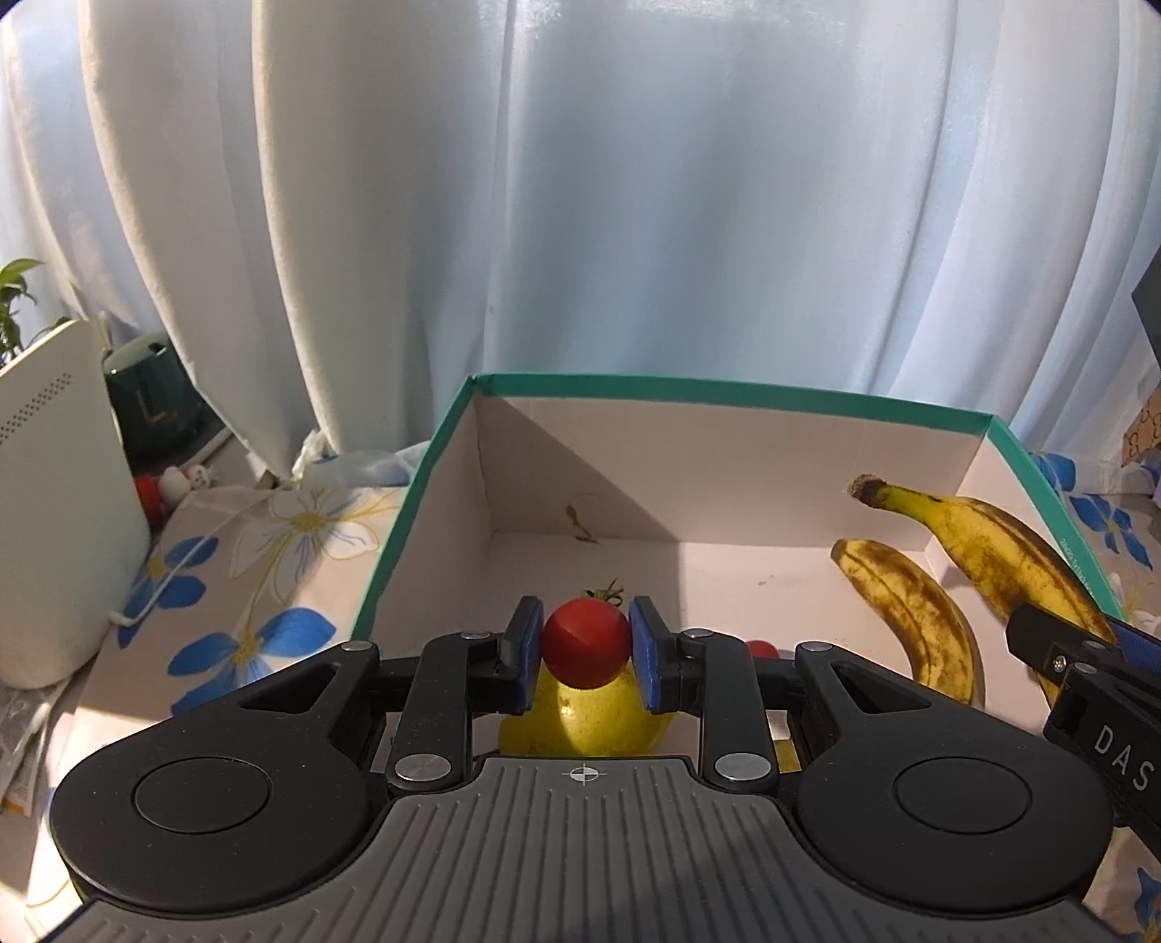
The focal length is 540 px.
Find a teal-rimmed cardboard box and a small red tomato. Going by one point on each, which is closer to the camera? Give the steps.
Teal-rimmed cardboard box: pixel (726, 389), depth ≈ 24.8 cm
Small red tomato: pixel (586, 648), depth ≈ 12.9 cm
Compare the depths: 12.9 < 24.8
Closer: small red tomato
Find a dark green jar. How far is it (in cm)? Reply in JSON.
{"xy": [153, 407], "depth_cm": 35.1}
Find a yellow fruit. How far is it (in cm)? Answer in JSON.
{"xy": [592, 722], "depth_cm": 17.8}
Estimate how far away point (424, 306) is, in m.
0.371
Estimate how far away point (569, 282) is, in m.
0.346
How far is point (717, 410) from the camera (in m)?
0.254
